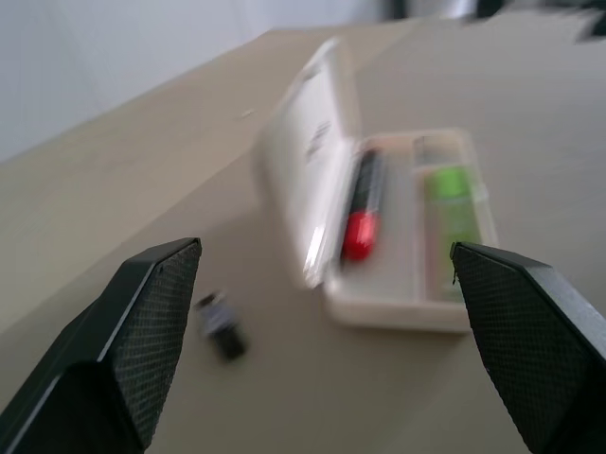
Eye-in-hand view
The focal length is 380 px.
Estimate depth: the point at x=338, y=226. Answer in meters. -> 0.233 m
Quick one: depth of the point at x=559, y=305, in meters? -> 0.064 m
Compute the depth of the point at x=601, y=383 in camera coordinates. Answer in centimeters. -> 5.6 cm
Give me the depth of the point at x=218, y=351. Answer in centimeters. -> 18.0 cm
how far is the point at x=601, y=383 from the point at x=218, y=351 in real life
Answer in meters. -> 0.156 m
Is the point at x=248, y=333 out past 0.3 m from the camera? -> nope
